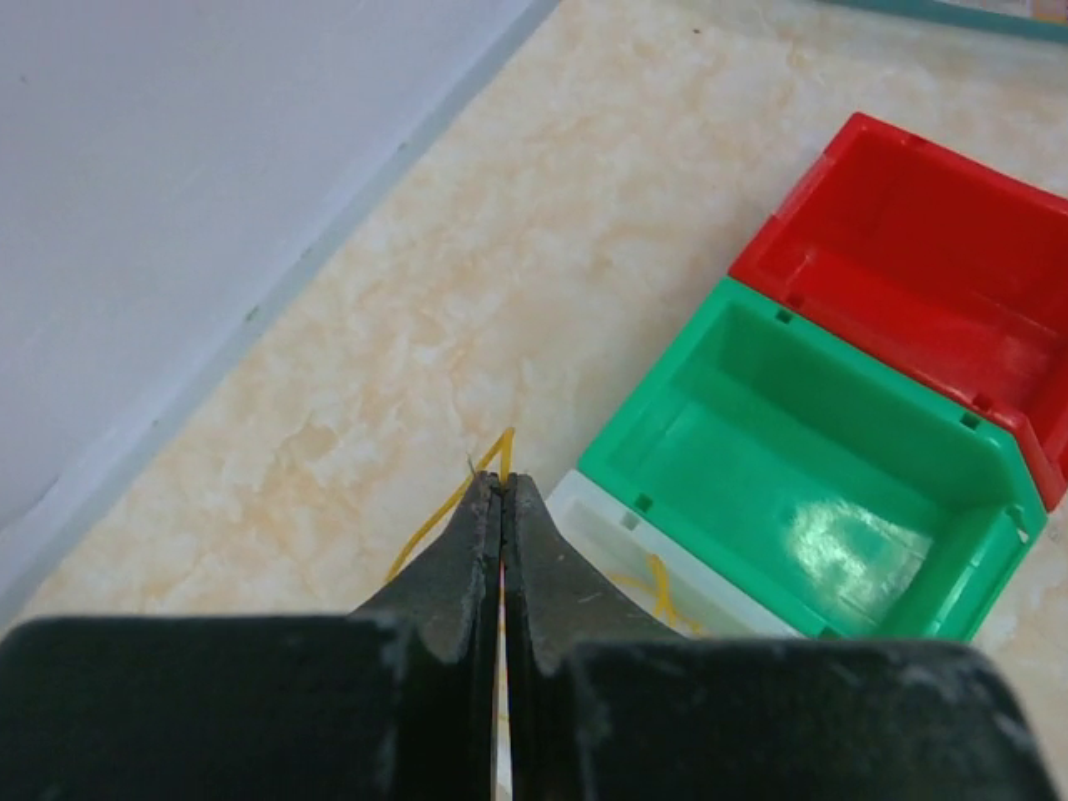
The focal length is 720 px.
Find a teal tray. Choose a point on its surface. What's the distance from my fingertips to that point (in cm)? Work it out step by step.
Where the fingertips would meet: at (504, 494), depth ≈ 14.9 cm
Teal tray: at (838, 488), depth ≈ 37.7 cm
Forward = object depth − fingertip depth = 37.7 − 14.9 = 22.8 cm
Right of the fingertips ≈ 17.6 cm
Down from the fingertips ≈ 2.6 cm
Straight-line distance = √(forward² + right² + down²) = √(22.8² + 17.6² + 2.6²) = 28.9 cm
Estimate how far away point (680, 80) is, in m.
0.496
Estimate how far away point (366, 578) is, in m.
0.403
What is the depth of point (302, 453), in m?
0.438
